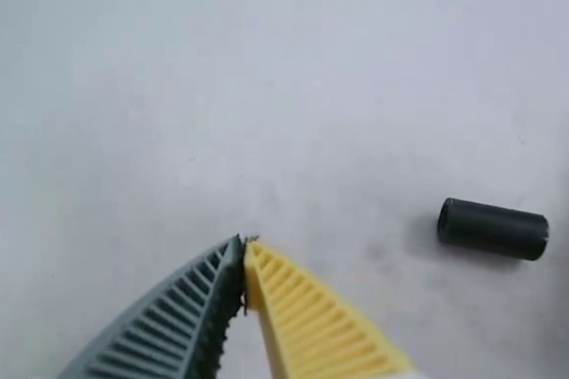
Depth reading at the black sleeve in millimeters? 160mm
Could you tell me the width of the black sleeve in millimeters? 17mm
